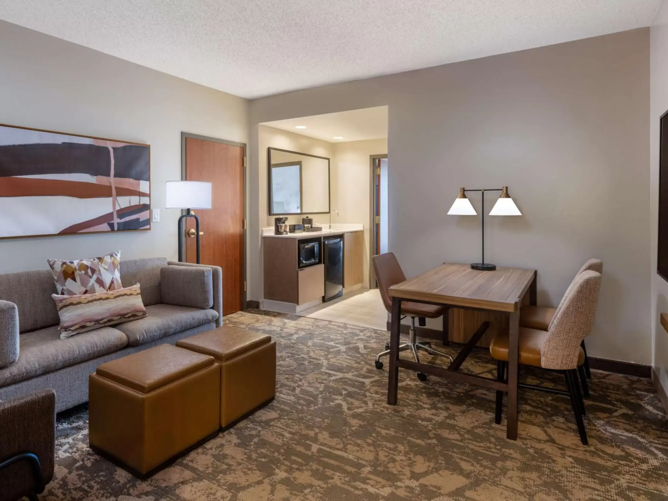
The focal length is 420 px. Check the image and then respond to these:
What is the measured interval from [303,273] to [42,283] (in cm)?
273

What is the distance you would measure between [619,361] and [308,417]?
251cm

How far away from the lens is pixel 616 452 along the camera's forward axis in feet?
7.06

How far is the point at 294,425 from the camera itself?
93.7 inches

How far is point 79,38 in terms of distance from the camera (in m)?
3.20

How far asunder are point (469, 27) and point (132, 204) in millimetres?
3177

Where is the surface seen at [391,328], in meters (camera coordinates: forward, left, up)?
(2.62, -0.36, -0.49)

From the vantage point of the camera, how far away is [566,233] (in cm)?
344

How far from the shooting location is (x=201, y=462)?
2.02m

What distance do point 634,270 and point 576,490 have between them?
2.05 m

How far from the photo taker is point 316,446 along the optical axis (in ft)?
7.13

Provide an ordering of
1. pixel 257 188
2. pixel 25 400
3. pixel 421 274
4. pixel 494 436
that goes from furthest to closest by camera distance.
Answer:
pixel 257 188 > pixel 421 274 > pixel 494 436 > pixel 25 400

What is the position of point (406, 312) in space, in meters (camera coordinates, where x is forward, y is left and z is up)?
(3.26, -0.56, -0.48)

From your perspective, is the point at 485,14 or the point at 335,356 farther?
the point at 335,356

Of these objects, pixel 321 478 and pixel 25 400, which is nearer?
pixel 25 400

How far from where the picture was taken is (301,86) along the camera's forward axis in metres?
4.58

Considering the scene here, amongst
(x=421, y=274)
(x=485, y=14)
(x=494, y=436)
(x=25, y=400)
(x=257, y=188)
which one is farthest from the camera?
(x=257, y=188)

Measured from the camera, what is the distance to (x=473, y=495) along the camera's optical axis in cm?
181

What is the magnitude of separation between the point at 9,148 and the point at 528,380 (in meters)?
4.07

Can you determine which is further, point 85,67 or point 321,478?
point 85,67

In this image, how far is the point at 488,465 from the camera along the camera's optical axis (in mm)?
2023

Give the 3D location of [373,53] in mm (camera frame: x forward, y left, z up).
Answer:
(3592, -338, 1685)

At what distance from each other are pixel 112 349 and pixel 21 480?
1369 mm
